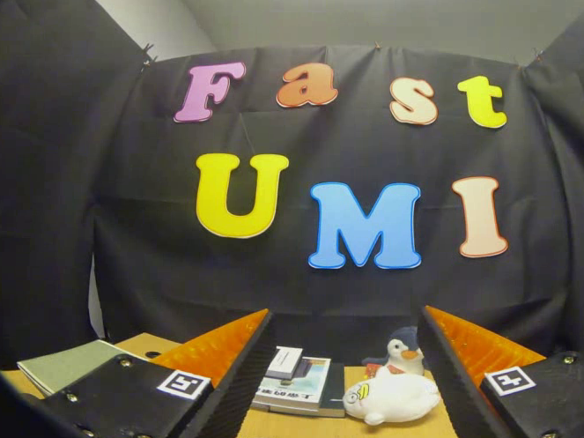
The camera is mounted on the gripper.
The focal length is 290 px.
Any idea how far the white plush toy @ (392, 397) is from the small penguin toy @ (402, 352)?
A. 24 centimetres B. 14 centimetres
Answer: B.
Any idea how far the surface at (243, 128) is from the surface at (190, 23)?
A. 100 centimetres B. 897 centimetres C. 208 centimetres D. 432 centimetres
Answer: C.
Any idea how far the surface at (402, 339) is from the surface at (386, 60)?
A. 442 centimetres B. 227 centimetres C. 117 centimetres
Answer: C.
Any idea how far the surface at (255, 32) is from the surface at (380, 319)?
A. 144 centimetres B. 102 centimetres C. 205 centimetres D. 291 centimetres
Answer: D.
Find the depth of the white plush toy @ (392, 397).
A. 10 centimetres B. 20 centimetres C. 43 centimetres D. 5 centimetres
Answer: C.
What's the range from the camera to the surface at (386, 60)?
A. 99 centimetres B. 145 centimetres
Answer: A.
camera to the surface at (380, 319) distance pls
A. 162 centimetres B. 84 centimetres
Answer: B.
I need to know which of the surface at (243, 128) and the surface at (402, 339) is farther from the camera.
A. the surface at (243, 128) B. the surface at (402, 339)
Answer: A.
